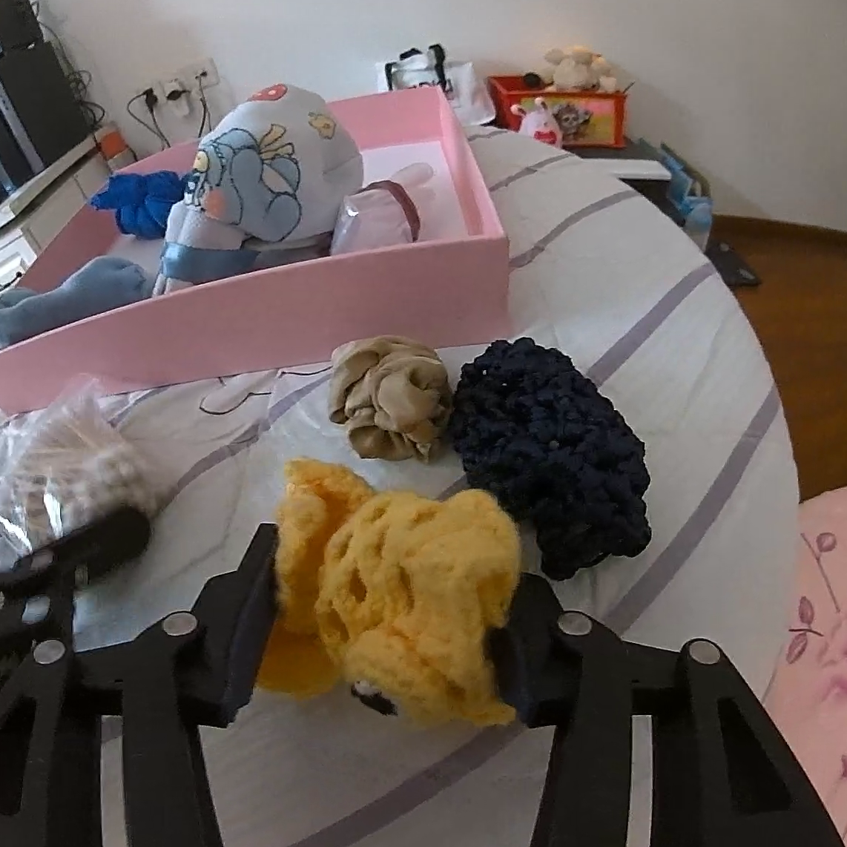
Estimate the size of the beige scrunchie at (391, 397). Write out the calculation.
True size ≈ 3.5 cm
Edge pixels: (385, 460), (394, 337)
Apparent size = sqrt((394 - 385)^2 + (460 - 337)^2) = 123 px
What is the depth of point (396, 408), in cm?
10.8
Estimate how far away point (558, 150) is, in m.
0.25
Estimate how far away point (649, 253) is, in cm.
16.9
